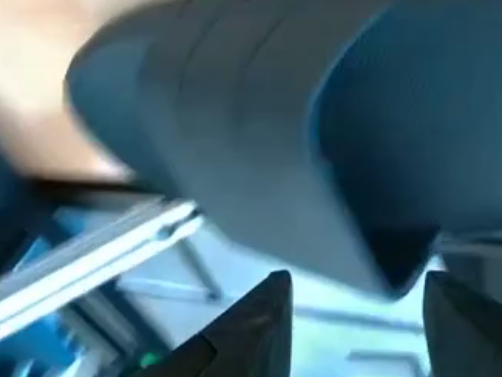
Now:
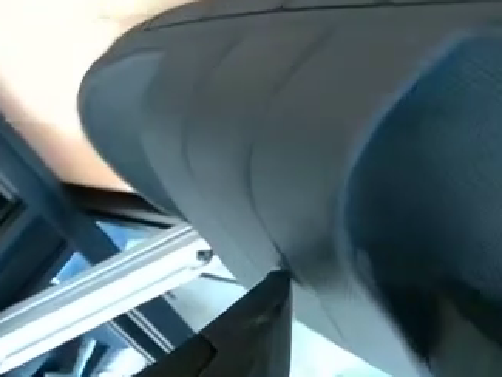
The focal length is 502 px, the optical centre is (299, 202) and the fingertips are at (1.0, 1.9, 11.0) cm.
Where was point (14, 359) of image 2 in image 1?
out of view
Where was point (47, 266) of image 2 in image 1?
[9, 253]
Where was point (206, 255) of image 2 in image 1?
[169, 229]
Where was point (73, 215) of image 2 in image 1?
[32, 205]
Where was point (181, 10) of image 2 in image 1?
[155, 3]
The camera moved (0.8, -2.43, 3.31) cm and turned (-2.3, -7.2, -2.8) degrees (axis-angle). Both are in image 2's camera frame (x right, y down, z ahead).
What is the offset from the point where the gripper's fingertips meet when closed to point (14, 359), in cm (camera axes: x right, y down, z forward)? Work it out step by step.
Match in image 1: out of view, so can't triangulate
Depth: about 23.5 cm
Right of the camera: about -13.5 cm
Down from the camera: about 7.4 cm
From the fingertips = (right, down, depth) - fingertips = (-13.5, 7.4, 23.5) - (1.0, 1.9, 11.0) = (-14.5, 5.5, 12.5) cm
If I closed now, would that point be between the fingertips? no
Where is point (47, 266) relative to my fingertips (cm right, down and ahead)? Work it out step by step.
Match in image 1: (9, 253)
Lens distortion: small
Corrected for the turn = (9, 253) rotated by (2.3, 7.2, 2.8) degrees = (87, 218)
Shift in y = 218 - 266 = -48 px
Pixels from centre = 218 - 202 = 16 px
Depth = (focal length * move down - pixels from centre * move ahead) / shift = (502 * (-2.43) - 16 * 3.31) / (-48) = (-1219.86 - 52.96) / (-48) = -1272.82 / (-48) = 26.5 cm
Right of the camera: about -13.5 cm
Down from the camera: about 3.4 cm
From the fingertips = (right, down, depth) - fingertips = (-13.5, 3.4, 26.5) - (1.0, 1.9, 11.0) = (-14.5, 1.5, 15.5) cm
If I closed now, would that point be between the fingertips? no
